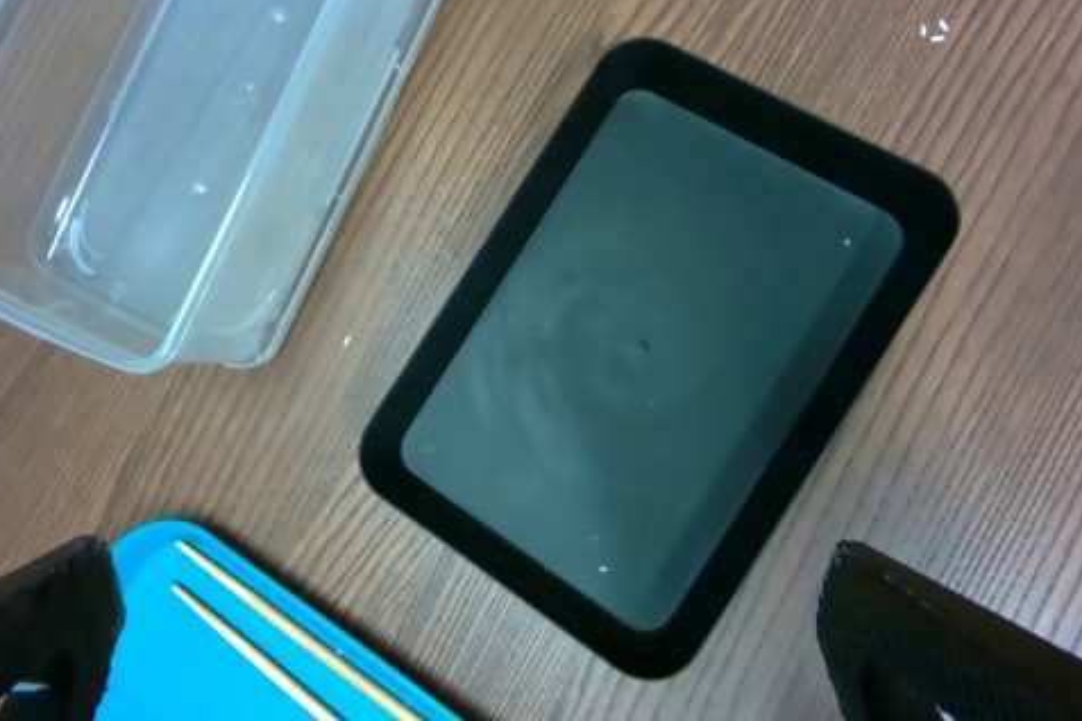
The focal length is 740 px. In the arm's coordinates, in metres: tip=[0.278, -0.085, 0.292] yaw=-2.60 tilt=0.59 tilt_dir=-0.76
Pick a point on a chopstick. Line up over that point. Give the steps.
Chopstick: at (327, 656)
Going straight down, the gripper lands at: (570, 453)
Offset right in the image ≈ -0.130 m
Offset up in the image ≈ -0.109 m
Image right, in the arm's axes = (cos(yaw), sin(yaw)) = (cos(-2.60), sin(-2.60)) = (-0.857, -0.516)
Image up, in the arm's axes = (-sin(yaw), cos(yaw)) = (0.516, -0.857)
Move = offset right · image right + offset up · image up = -0.130 · (-0.857, -0.516) + (-0.109) · (0.516, -0.857) = (0.055, 0.160) m
Target = tip + move = (0.278, -0.085) + (0.055, 0.160) = (0.333, 0.075) m
Length of the move = √(0.055² + 0.160²) = 0.169 m
Lined up to begin with (within 0.02 m)? 0.169 ≥ 0.02, so no
